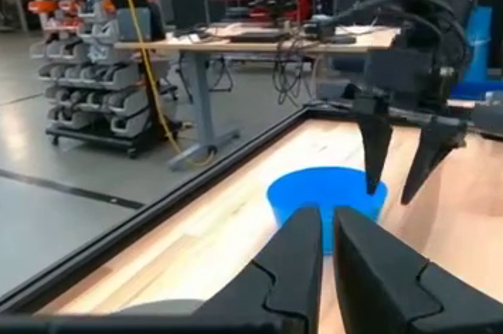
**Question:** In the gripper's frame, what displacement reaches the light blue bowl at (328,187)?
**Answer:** right: 35 millimeters / down: 156 millimeters / forward: 364 millimeters

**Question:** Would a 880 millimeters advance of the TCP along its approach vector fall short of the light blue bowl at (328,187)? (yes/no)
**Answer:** no

